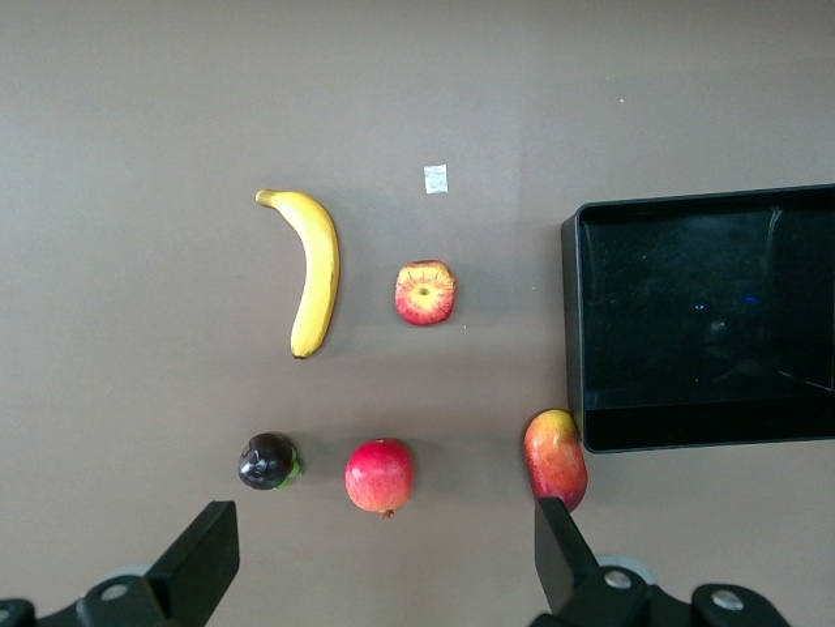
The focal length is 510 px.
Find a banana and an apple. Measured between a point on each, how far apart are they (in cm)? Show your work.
Banana: pixel (300, 209), depth ≈ 54.2 cm
Apple: pixel (424, 290), depth ≈ 51.8 cm
Difference across the image ≈ 15.9 cm
Depth difference = 54.2 - 51.8 = 2.4 cm
Straight-line distance = √(difference across the image² + depth difference²) = √(15.9² + 2.4²) = 16.1 cm
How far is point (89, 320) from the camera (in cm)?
60.0
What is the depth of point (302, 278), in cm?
58.3
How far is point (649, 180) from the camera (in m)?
0.551
